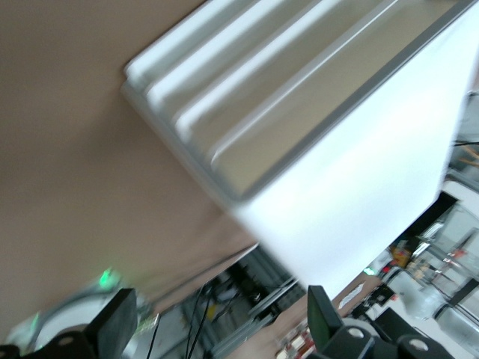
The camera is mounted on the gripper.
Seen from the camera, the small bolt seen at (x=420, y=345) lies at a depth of 9.3 cm.
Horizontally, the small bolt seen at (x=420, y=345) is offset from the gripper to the right.
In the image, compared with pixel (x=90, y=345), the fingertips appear higher.
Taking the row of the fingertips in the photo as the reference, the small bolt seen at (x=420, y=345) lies below it.
